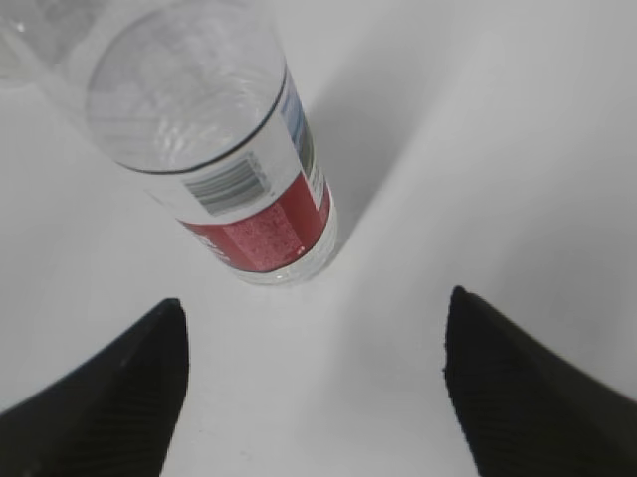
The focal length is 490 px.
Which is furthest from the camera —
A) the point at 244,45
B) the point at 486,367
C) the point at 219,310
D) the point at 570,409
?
the point at 219,310

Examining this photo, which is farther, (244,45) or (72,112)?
(72,112)

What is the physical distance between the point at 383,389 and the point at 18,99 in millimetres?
315

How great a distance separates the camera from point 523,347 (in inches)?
3.53

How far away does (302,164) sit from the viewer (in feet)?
0.586

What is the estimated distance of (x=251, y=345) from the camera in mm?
247

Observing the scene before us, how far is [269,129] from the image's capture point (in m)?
0.150

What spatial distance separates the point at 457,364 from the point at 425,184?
0.166 meters

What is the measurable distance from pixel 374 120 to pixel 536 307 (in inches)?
5.40

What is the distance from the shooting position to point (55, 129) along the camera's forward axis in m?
0.330

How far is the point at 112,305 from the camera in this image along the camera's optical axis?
10.57 inches

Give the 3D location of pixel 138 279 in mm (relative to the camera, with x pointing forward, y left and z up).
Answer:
(273, 101, -33)

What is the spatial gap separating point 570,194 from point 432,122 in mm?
84

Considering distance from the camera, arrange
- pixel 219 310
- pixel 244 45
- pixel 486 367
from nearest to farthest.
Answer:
pixel 486 367, pixel 244 45, pixel 219 310

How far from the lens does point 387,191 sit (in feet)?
0.893

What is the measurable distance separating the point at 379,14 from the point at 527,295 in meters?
0.205

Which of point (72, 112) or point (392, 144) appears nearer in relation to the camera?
point (392, 144)

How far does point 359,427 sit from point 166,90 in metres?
0.171

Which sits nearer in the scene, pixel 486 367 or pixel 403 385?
pixel 486 367

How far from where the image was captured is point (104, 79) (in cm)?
12.0

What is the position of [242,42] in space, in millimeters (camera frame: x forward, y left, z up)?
(129, 21, 47)

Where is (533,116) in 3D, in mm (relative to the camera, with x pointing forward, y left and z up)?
(277, -120, 59)

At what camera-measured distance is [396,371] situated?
23.2cm
